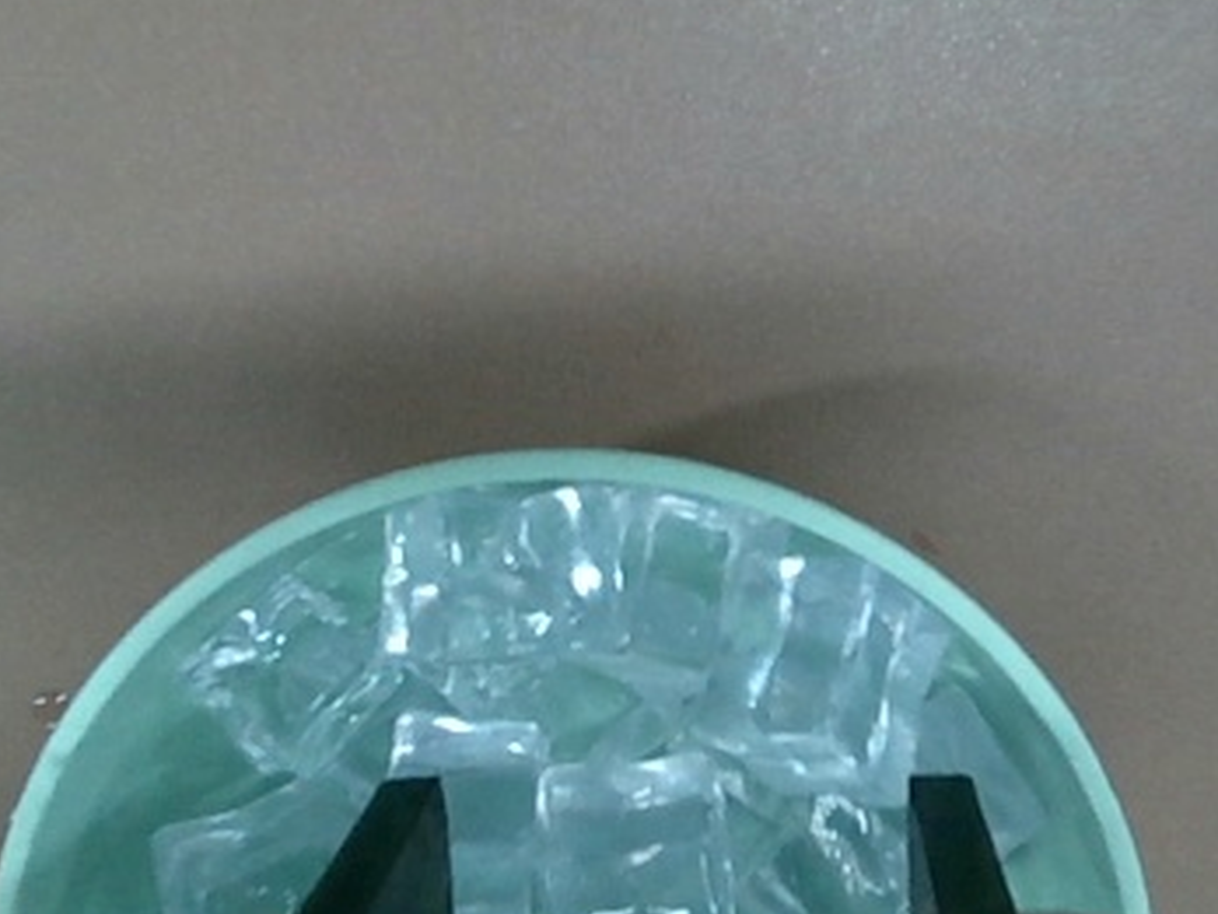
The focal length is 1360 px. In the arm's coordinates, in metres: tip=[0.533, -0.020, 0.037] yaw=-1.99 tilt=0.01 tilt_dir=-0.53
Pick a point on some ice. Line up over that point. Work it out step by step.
Ice: pixel (953, 730)
Spot straight below the gripper: (679, 797)
Error right in the picture ≈ 0.034 m
Error up in the picture ≈ 0.012 m
Picture right, in the arm's axes = (cos(yaw), sin(yaw)) = (cos(-1.99), sin(-1.99)) = (-0.407, -0.913)
Picture up, in the arm's axes = (-sin(yaw), cos(yaw)) = (0.913, -0.407)
Move = error right × picture right + error up × picture up = 0.034 × (-0.407, -0.913) + 0.012 × (0.913, -0.407) = (-0.003, -0.036) m
Goal = tip + move = (0.533, -0.020) + (-0.003, -0.036) = (0.530, -0.056) m
Distance to move = √((-0.003)² + (-0.036)²) = 0.036 m
Lined up already (within 0.02 m)? 0.036 ≥ 0.02, so no
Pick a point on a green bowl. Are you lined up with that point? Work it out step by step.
Green bowl: pixel (138, 761)
Spot straight below the gripper: (679, 797)
Error right in the picture ≈ -0.065 m
Error up in the picture ≈ 0.010 m
Picture right, in the arm's axes = (cos(yaw), sin(yaw)) = (cos(-1.99), sin(-1.99)) = (-0.407, -0.913)
Picture up, in the arm's axes = (-sin(yaw), cos(yaw)) = (0.913, -0.407)
Move = error right × picture right + error up × picture up = -0.065 × (-0.407, -0.913) + 0.010 × (0.913, -0.407) = (0.036, 0.055) m
Goal = tip + move = (0.533, -0.020) + (0.036, 0.055) = (0.569, 0.035) m
Distance to move = √(0.036² + 0.055²) = 0.066 m
Lined up (within 0.02 m)? 0.066 ≥ 0.02, so no
